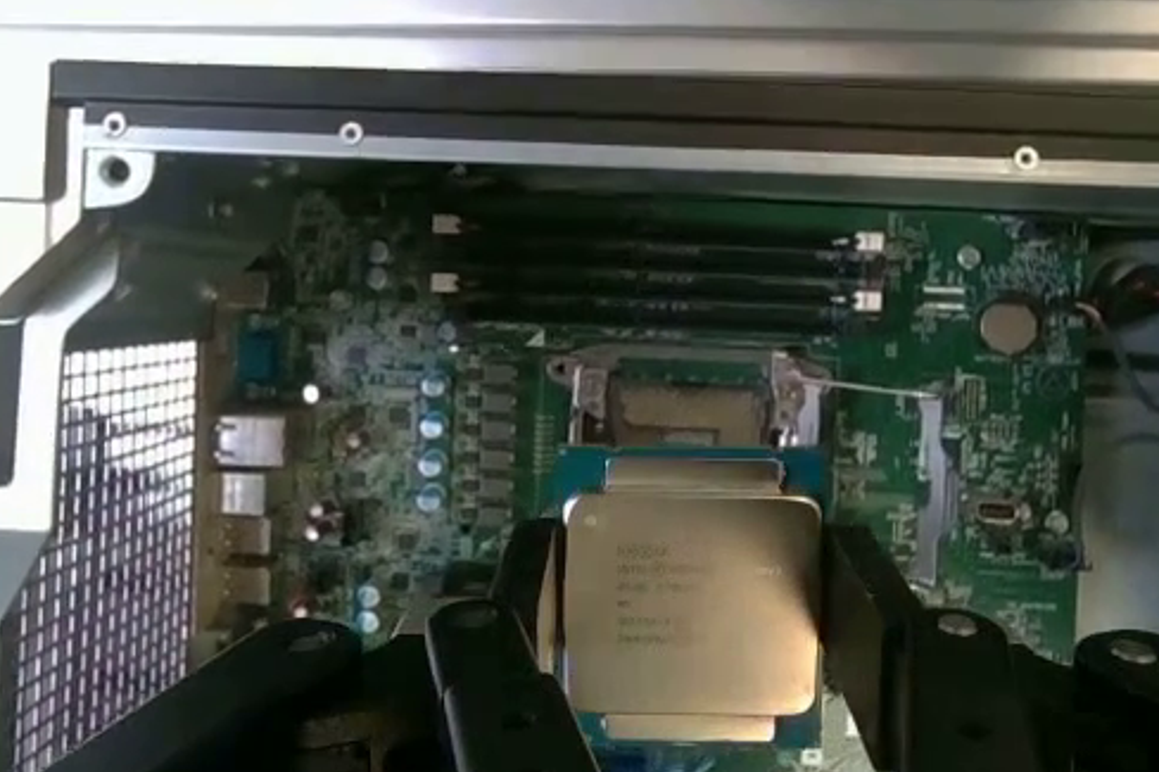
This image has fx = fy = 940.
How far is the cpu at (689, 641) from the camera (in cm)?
13.4
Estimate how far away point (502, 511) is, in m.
0.337
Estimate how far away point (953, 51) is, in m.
0.364
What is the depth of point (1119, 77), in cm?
36.2
